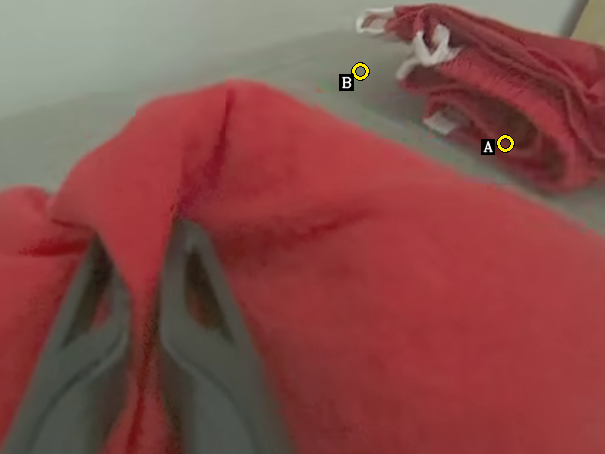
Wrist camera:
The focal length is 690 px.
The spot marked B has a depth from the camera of 0.49 m.
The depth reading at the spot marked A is 0.41 m.
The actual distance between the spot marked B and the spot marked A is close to 0.12 m.
